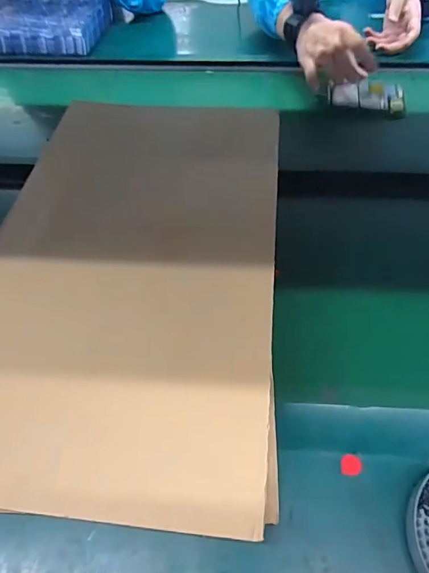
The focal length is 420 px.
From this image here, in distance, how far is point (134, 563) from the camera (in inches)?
12.43

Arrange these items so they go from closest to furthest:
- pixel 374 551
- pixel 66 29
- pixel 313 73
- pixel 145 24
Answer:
pixel 374 551, pixel 313 73, pixel 66 29, pixel 145 24

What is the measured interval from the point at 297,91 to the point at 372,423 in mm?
639

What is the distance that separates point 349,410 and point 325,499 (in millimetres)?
77

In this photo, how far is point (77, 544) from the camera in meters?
0.325

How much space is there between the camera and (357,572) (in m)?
0.309

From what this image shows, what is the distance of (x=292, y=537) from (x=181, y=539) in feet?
0.279

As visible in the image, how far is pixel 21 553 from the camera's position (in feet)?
1.062

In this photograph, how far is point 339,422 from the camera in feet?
1.209

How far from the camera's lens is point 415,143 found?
0.767 m

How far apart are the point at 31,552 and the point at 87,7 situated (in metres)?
0.916

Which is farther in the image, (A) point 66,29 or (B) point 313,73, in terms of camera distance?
(A) point 66,29

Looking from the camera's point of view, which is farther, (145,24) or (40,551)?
(145,24)

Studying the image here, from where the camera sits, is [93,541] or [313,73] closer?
[93,541]

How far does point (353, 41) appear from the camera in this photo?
646mm

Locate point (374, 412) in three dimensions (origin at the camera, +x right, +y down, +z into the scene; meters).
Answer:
(0.140, 0.111, 0.371)

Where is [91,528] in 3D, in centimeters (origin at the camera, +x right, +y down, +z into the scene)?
(-9.7, 19.0, 33.2)

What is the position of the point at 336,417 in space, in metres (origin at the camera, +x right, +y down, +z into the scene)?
(0.107, 0.115, 0.371)

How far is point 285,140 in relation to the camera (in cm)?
77.0

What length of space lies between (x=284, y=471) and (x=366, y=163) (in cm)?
64.1

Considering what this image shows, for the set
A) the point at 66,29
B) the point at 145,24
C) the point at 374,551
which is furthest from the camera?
the point at 145,24

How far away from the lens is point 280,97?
2.618ft

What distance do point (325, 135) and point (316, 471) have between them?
61.0 centimetres
